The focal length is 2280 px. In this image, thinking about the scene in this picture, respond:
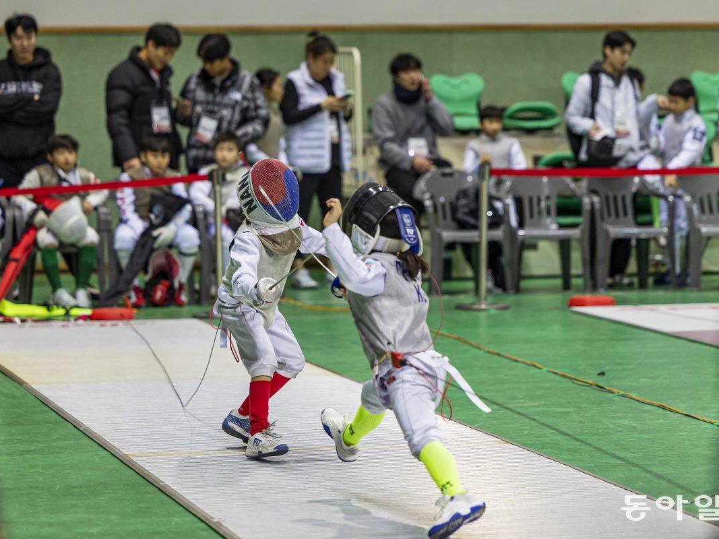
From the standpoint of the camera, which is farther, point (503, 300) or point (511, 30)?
point (511, 30)

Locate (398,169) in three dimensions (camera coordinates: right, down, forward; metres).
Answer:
(0.36, -0.91, 20.87)

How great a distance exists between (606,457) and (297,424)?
1693 millimetres

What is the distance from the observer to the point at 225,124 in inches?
759

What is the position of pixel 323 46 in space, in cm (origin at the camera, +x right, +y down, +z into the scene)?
(-31, -196, 2002)

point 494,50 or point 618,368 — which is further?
point 494,50

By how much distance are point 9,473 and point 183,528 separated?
148 cm

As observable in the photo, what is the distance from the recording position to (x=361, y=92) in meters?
26.4

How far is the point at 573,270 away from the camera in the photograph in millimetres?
24614

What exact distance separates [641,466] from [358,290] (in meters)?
1.40

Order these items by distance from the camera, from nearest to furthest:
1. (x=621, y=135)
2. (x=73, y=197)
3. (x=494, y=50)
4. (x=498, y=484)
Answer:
(x=498, y=484)
(x=73, y=197)
(x=621, y=135)
(x=494, y=50)

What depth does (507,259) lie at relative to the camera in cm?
2045

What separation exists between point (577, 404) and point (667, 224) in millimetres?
10871

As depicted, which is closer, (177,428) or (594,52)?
(177,428)

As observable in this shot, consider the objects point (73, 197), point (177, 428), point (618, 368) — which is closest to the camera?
point (177, 428)

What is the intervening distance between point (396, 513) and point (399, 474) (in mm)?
923

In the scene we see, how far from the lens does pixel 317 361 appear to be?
13.0m

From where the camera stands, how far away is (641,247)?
21394 mm

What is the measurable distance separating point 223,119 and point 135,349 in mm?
5802

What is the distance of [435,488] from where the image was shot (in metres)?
7.57

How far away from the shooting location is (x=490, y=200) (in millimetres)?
20838

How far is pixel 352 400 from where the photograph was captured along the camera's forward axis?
10367 mm

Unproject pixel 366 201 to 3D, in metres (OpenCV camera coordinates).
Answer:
(0.02, -0.23, 7.68)
